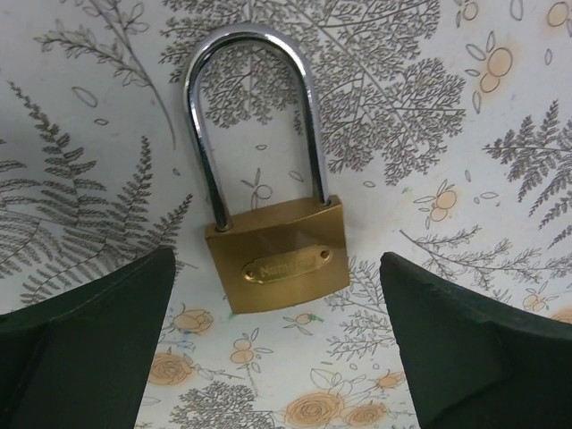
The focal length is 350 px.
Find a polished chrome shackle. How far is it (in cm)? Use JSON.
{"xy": [235, 33], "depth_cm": 11.5}
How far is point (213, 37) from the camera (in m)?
0.115
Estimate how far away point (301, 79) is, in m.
0.124
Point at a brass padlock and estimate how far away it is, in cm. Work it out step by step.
Location: (279, 254)
Edges: (242, 23), (287, 306)
Span in the image = sqrt((287 - 242)^2 + (306 - 23)^2) = 287 px
True span ≈ 11.4 cm
Distance = focal length * true span / span in the image = 350 * 11.4 / 287 = 13.9 cm
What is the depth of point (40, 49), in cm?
11.0
